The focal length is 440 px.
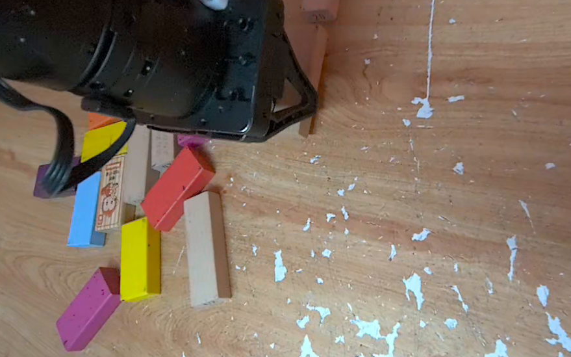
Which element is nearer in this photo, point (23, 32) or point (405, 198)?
point (23, 32)

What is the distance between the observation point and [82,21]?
18.0 centimetres

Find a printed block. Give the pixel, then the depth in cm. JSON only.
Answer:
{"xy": [110, 195], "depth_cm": 40.4}

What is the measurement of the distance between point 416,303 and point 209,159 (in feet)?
0.661

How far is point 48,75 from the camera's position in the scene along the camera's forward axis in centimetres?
18.5

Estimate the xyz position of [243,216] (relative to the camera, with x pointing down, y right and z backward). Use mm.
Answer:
(27, -29, -338)

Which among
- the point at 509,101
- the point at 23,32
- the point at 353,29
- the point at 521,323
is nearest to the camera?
the point at 23,32

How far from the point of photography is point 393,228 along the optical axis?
27.0 cm

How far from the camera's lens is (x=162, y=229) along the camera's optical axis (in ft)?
1.215

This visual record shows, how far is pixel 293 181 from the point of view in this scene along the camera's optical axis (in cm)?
32.0

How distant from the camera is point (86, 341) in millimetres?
388

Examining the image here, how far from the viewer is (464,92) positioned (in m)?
0.265

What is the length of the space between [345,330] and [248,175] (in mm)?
134

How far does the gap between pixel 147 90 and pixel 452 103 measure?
179mm

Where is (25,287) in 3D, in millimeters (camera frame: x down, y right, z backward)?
(97, -242, -456)

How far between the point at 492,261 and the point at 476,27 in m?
0.141

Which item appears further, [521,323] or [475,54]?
[475,54]

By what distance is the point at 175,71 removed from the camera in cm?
21.2
